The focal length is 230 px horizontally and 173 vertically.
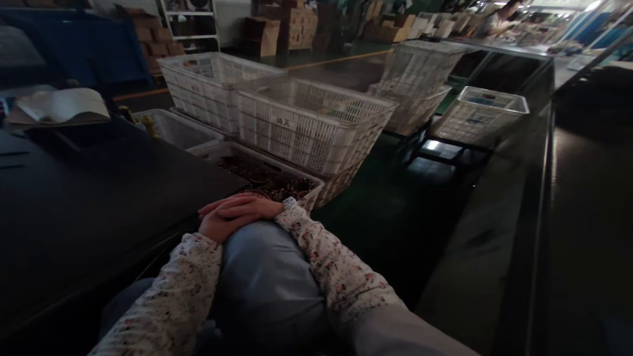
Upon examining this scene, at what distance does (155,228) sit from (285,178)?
2.348ft

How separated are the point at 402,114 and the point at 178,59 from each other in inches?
54.92

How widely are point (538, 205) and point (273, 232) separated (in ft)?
2.340

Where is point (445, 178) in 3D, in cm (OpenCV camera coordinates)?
(94.9, 3.0, 192.4)

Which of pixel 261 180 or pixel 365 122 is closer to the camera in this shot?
pixel 365 122

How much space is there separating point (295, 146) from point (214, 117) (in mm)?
517

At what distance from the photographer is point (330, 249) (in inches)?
12.68

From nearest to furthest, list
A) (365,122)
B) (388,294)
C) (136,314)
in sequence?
(136,314)
(388,294)
(365,122)

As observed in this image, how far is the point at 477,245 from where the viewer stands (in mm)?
757

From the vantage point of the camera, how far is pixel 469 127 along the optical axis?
1903 millimetres

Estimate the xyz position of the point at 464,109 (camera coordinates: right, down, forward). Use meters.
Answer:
(0.981, -0.593, 1.881)

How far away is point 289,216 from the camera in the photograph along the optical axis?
1.125ft

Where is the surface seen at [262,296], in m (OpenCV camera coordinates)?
(-0.066, 0.195, 0.251)

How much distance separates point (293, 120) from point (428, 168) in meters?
1.573

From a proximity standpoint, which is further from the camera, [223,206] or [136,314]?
[223,206]

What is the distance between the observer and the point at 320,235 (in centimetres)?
33.8

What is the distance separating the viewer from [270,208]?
0.341m

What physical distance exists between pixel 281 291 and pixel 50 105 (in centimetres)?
74.4

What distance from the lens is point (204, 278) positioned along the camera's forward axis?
260mm

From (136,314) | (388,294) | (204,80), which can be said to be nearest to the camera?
(136,314)

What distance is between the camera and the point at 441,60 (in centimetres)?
153.3

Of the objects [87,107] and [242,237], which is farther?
[87,107]

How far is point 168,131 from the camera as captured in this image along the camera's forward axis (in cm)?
135.4
